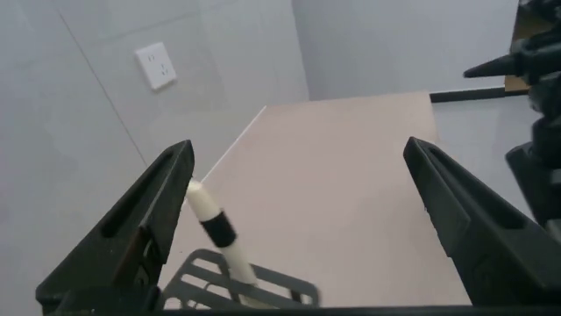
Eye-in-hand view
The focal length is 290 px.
In this picture, how far from the camera is the spot at x=457, y=127?
184.1 cm
What is the depth value of the spot at x=163, y=108?
65.1 cm
What distance is the spot at x=425, y=274 from the camera at?
42.4 cm
Report the depth value at the spot at x=379, y=243.
49.4 cm
